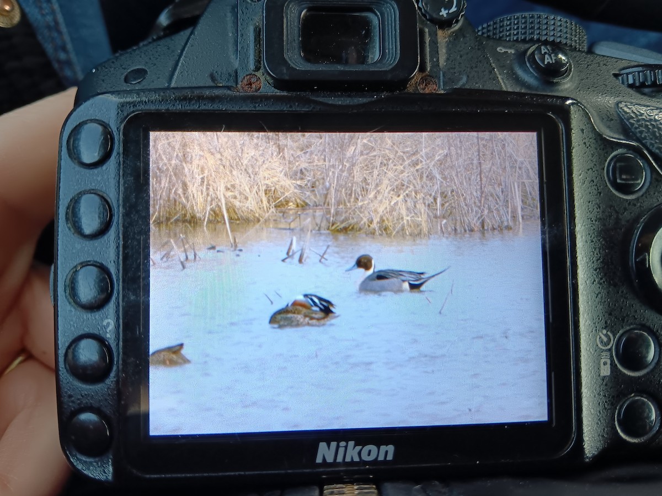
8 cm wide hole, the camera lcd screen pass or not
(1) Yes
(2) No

(1)

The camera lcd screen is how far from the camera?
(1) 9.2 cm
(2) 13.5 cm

(2)

